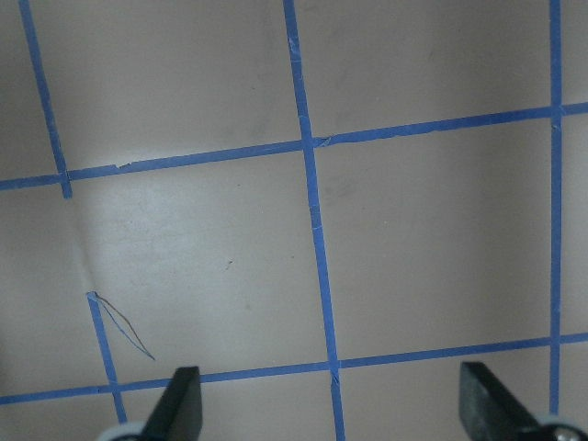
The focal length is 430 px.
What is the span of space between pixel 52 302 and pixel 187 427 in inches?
15.89

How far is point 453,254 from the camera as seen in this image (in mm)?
438

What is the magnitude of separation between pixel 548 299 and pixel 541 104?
7.92 inches

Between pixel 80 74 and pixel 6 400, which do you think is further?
pixel 6 400

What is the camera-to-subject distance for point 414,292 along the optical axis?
17.64 inches

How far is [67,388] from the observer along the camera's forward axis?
0.48 m

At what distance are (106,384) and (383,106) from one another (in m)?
0.42

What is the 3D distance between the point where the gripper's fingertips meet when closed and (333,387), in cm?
34.1

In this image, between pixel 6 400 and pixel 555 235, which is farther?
pixel 6 400

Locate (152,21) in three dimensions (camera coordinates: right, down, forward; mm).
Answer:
(-132, -184, 394)

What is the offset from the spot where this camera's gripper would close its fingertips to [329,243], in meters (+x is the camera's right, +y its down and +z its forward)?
(0.023, -0.034, 0.278)

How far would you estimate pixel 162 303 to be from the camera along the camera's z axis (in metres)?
0.46

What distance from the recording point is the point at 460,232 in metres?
0.43

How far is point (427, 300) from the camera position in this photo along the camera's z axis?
17.71 inches

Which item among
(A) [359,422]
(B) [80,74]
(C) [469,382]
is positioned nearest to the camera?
(C) [469,382]

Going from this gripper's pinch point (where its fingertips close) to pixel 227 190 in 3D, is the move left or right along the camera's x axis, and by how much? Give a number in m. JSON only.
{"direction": "left", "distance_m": 0.080}

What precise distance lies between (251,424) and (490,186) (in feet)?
1.20

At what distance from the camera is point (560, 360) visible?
0.46 m

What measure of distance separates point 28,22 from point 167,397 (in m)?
0.42

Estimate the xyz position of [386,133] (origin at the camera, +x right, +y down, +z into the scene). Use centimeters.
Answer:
(8.7, -8.4, 41.3)

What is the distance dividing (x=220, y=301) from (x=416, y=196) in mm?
231

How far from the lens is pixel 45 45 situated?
40.0 cm

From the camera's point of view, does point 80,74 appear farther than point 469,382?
Yes

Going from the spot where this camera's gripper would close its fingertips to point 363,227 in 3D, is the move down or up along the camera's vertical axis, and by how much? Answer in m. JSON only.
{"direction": "up", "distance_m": 0.051}

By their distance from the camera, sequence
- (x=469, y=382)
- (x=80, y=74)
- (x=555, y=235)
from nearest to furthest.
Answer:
(x=469, y=382) → (x=80, y=74) → (x=555, y=235)

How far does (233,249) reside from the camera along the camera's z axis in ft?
1.45

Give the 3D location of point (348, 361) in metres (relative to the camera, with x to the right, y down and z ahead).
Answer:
(0.058, 0.154, 0.467)
